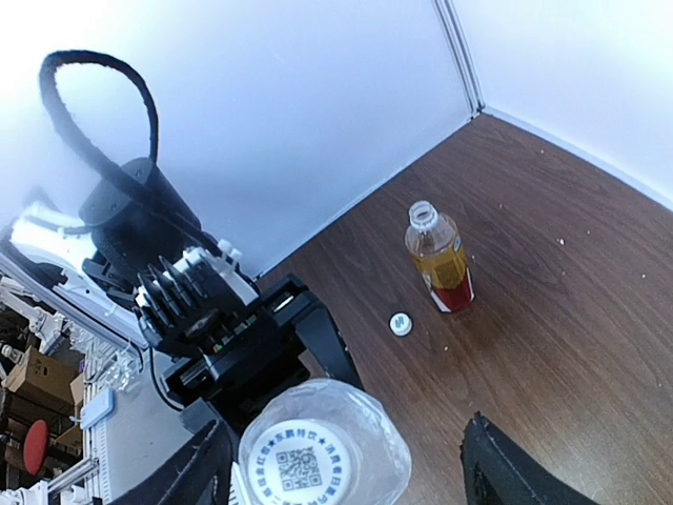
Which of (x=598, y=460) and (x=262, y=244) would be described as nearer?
(x=598, y=460)

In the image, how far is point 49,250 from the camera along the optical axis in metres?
0.276

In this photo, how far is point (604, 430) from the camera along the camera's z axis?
0.296m

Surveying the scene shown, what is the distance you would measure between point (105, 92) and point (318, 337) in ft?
1.812

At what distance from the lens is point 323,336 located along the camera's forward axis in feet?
0.564

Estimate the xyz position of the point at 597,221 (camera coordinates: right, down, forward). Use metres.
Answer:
(0.394, -0.045, 0.451)

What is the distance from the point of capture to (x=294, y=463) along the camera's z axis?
0.083m

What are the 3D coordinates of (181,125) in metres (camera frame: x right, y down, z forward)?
(-0.273, -0.212, 0.542)

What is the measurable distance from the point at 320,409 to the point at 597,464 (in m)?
0.376

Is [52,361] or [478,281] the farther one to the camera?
[52,361]

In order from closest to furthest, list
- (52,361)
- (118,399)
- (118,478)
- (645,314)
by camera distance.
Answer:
(645,314), (118,478), (118,399), (52,361)

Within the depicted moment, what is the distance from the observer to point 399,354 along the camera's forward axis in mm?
489

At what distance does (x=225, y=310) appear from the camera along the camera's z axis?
0.131 m

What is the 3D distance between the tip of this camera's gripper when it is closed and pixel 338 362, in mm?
73

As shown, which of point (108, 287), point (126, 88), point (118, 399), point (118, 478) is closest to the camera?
point (108, 287)

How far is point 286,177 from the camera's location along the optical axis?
68.2cm

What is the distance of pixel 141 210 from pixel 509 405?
1.404 feet

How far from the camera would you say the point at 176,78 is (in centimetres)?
49.5

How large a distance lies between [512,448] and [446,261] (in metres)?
0.344

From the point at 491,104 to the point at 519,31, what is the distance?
9.68 inches

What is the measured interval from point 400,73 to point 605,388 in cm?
65.3

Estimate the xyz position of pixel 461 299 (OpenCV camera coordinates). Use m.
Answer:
(0.162, 0.066, 0.463)

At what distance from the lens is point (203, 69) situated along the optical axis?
508 millimetres

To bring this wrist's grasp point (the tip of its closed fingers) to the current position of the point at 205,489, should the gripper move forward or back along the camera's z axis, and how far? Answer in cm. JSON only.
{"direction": "back", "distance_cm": 2.0}

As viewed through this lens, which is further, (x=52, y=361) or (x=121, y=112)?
(x=52, y=361)

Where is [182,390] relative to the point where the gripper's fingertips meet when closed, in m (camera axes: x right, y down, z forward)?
(-0.088, 0.022, 0.079)

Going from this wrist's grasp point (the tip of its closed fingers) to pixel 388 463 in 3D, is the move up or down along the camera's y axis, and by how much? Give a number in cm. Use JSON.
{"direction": "down", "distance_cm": 1.8}
